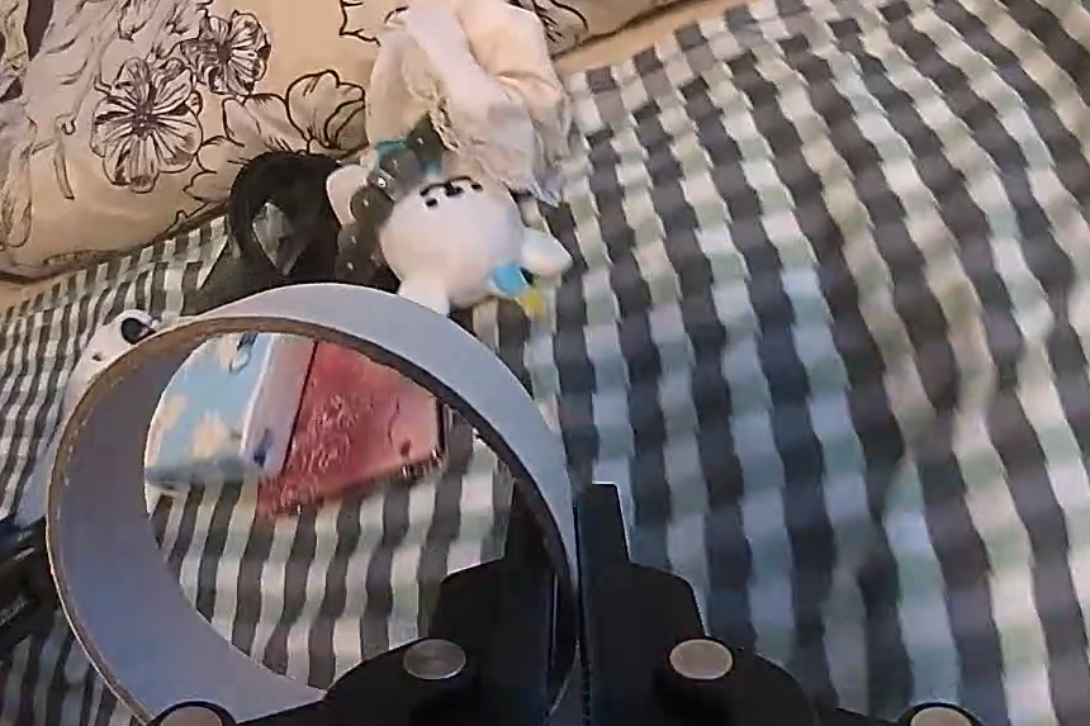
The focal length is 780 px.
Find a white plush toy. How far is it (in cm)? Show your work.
Location: (459, 243)
Opposite edges: (398, 278), (520, 215)
Apparent size = √((520 - 398)² + (278 - 215)²) = 137 px
Actual size ≈ 4.0 cm
Depth = focal length × actual size / apparent size = 780 × 4.0 / 137 = 22.8 cm
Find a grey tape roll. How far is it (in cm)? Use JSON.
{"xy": [150, 644], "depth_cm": 12.6}
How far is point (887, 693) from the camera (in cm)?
12.6
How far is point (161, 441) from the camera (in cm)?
23.7
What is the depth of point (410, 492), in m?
0.212
